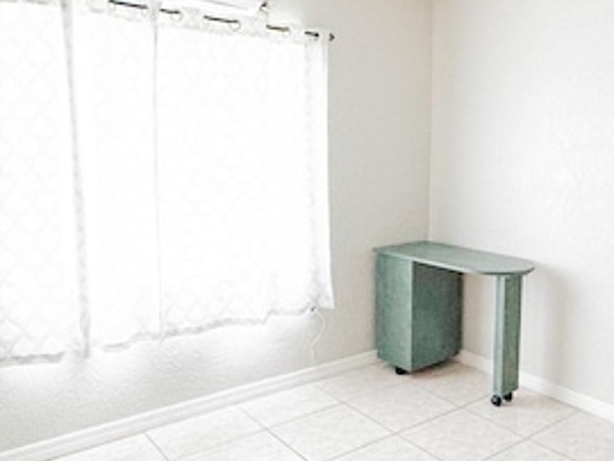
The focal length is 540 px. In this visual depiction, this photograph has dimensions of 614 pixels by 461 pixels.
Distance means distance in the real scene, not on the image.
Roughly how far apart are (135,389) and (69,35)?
158 cm

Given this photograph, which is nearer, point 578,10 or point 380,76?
point 578,10

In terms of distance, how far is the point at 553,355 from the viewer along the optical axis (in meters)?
2.76

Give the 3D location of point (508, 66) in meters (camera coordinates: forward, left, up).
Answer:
(2.90, -1.20, 0.97)

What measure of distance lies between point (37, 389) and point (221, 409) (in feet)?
2.64

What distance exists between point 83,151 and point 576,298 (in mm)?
2412

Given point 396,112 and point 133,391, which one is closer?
point 133,391

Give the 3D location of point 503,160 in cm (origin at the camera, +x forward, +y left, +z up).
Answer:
(300, -120, 43)

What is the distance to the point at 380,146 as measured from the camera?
3.33 m

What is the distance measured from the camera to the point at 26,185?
2446 millimetres

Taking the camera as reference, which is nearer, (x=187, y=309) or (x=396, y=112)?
(x=187, y=309)

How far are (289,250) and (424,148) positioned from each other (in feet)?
3.93

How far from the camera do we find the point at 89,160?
257cm

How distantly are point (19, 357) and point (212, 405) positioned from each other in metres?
0.90

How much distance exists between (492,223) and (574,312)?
0.75 m

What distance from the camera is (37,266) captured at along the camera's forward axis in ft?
8.20

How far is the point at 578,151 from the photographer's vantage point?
2.54m

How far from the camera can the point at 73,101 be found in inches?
96.8

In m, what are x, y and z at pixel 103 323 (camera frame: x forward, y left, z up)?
(2.66, 0.80, -0.39)

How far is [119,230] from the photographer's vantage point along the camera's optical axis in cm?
266

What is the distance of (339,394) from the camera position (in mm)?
3067
